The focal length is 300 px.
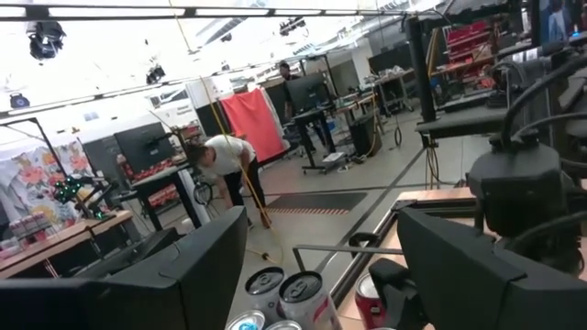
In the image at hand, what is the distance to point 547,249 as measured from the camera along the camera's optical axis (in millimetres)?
236

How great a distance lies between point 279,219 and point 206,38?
10.923 feet

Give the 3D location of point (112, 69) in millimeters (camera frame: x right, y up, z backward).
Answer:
(-2737, 1470, -4385)

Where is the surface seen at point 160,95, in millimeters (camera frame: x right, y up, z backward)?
(-2186, 1166, -4783)

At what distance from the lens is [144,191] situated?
309.9 cm

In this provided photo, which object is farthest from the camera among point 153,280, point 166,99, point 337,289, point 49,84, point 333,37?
point 333,37

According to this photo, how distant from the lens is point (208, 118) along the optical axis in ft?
16.527

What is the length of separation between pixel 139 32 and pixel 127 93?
0.911 meters

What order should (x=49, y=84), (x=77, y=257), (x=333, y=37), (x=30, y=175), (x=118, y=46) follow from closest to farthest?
(x=77, y=257), (x=30, y=175), (x=49, y=84), (x=118, y=46), (x=333, y=37)

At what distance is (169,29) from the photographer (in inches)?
181.58

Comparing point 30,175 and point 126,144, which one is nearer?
point 126,144

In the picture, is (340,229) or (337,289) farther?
(340,229)

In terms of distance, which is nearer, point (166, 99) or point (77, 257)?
point (77, 257)

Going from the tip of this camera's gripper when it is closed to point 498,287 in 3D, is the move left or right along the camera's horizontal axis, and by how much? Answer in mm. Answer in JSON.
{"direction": "right", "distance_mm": 32}

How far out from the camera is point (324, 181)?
164.97 inches

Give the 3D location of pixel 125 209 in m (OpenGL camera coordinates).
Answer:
(-1.648, -0.401, -2.846)

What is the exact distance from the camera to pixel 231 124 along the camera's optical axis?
5.283 metres

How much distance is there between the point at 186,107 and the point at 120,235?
289.1 cm

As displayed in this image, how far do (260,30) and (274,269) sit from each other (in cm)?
542.7

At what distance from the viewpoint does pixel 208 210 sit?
3.643 meters

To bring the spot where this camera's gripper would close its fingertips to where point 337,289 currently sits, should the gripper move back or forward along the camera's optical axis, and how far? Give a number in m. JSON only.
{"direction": "forward", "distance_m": 0.497}

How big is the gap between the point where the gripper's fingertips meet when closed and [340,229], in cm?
269.1

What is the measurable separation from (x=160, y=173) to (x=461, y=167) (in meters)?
2.999

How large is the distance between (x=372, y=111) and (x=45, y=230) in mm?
4436

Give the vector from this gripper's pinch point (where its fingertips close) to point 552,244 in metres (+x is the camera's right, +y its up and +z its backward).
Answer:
(0.195, -0.042, -0.126)

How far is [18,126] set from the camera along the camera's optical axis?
286.8cm

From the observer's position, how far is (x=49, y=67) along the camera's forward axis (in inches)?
152.46
